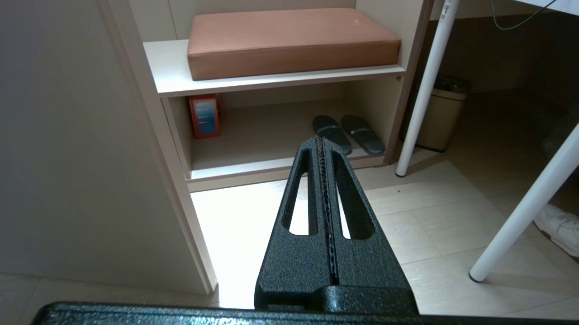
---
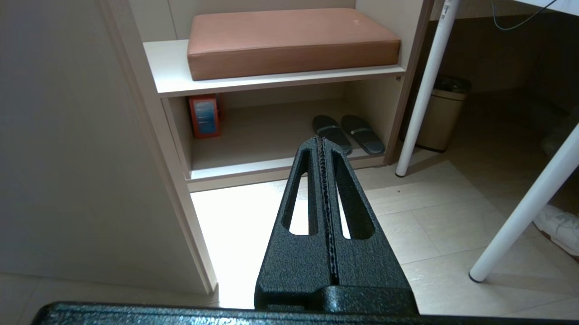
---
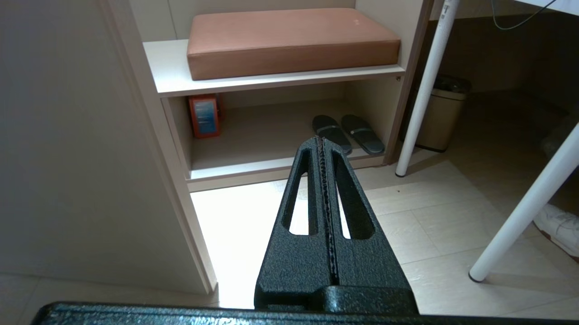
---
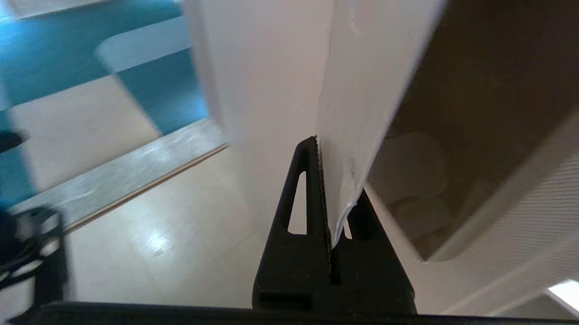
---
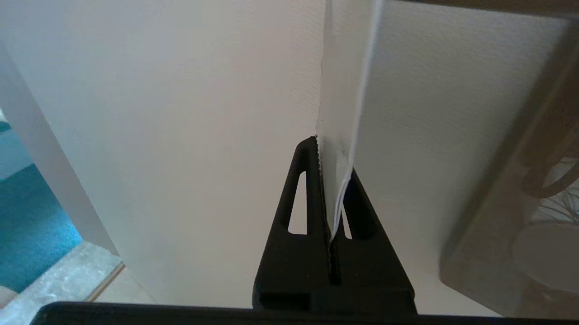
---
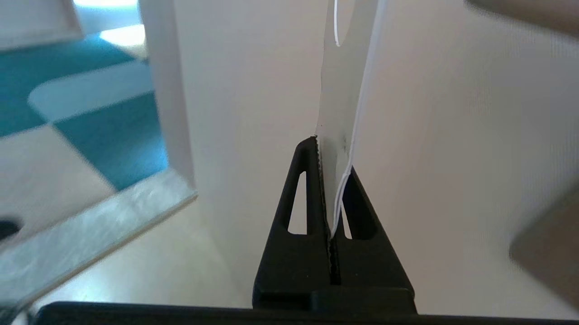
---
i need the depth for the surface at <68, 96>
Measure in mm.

1954 mm

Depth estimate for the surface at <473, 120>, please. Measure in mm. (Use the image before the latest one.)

124 mm

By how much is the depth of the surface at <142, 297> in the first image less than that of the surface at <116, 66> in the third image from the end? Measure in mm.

1151 mm

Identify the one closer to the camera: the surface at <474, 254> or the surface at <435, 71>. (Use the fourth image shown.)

the surface at <435, 71>

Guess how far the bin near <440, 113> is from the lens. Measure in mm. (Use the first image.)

1249 mm

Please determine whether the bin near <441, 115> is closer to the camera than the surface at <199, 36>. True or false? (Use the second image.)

false

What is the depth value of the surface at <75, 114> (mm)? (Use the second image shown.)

471 mm

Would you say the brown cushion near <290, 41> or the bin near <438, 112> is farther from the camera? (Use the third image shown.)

the bin

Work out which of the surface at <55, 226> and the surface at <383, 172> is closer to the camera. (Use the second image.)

the surface at <55, 226>

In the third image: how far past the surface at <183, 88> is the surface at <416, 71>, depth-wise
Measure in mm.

362 mm

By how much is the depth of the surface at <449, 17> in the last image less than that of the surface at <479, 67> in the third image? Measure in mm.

1556 mm

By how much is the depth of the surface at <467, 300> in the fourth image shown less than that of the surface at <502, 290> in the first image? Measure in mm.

684 mm

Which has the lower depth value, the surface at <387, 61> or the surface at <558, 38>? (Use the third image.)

the surface at <387, 61>

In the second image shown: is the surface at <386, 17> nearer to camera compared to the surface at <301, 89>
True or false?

true

